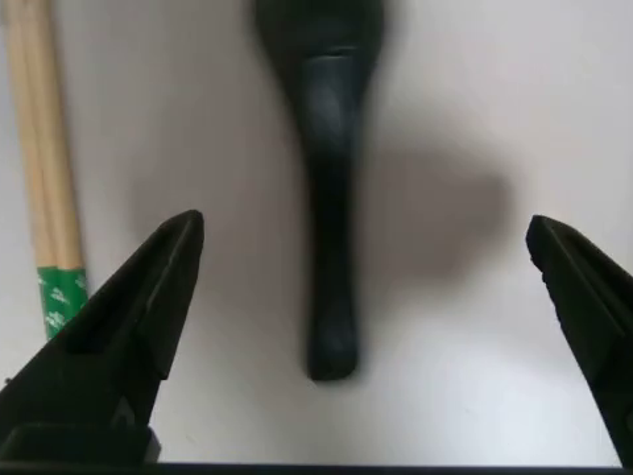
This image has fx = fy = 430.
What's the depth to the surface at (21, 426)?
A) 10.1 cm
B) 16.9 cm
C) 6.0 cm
C) 6.0 cm
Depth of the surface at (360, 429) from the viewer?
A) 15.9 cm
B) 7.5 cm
A) 15.9 cm
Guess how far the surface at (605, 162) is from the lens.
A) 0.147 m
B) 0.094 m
A) 0.147 m
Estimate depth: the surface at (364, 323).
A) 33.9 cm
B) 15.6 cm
B) 15.6 cm
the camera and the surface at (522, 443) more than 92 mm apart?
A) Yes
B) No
A) Yes
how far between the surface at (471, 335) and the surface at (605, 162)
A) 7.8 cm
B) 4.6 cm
A) 7.8 cm
